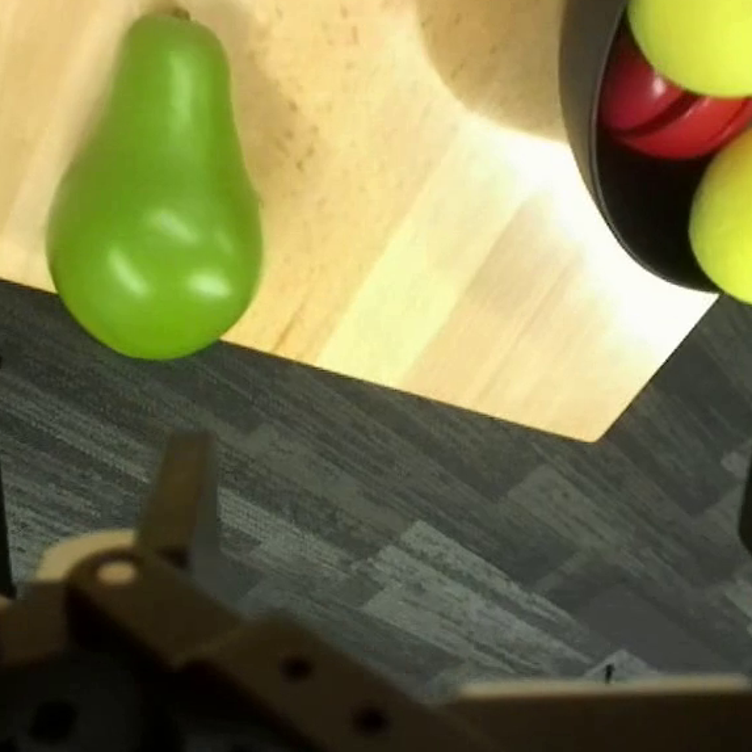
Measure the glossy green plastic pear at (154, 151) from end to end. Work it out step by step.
Real size ~ 9.3 cm
Endpoints: (154, 15), (154, 358)
Size in pixels = 358 - 15 = 343 px
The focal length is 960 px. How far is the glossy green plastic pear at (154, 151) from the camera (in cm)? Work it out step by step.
Depth = focal length * real size / size in pixels = 960 * 9.3 / 343 = 26.0 cm
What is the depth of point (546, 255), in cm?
37.6
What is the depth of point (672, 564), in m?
2.181
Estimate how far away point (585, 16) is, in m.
0.253
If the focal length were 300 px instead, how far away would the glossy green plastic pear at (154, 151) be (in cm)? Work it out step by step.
Depth = focal length * real size / size in pixels = 300 * 9.3 / 343 = 8.1 cm
